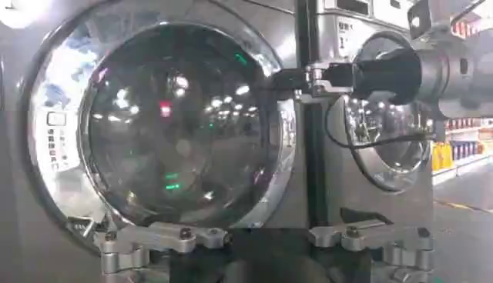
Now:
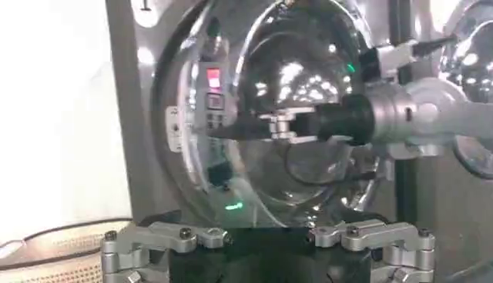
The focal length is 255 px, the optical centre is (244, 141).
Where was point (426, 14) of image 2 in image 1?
[331, 41]
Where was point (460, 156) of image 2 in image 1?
[365, 171]
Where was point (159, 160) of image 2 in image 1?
[28, 174]
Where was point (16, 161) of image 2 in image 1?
out of view
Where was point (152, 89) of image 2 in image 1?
[21, 96]
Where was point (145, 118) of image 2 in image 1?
[11, 128]
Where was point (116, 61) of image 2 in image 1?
out of view
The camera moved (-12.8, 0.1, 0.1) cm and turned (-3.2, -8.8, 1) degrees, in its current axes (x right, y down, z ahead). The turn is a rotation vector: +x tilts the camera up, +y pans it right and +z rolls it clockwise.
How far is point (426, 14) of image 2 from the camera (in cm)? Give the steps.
Same point in image 1: (331, 41)
Lens distortion: small
Corrected for the turn = (331, 41) rotated by (3.2, 8.8, -1) degrees = (378, 15)
Shift in x = 378 - 426 = -48 px
Pixels from centre = 378 - 244 = 134 px
Depth = (focal length * move right - pixels from centre * move ahead) / shift = (255 * (-12.8) - 134 * 0.1) / (-48) = (-3264 - 13.4) / (-48) = -3277.4 / (-48) = 68.3 cm
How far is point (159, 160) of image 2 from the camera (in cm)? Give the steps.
Same point in image 1: (28, 174)
Lens distortion: small
Corrected for the turn = (28, 174) rotated by (3.2, 8.8, -1) degrees = (89, 160)
Shift in x = 89 - 159 = -70 px
Pixels from centre = 89 - 244 = -155 px
Depth = (focal length * move right - pixels from centre * move ahead) / shift = (255 * (-12.8) - (-155) * 0.1) / (-70) = (-3264 - (-15.5)) / (-70) = -3248.5 / (-70) = 46.4 cm
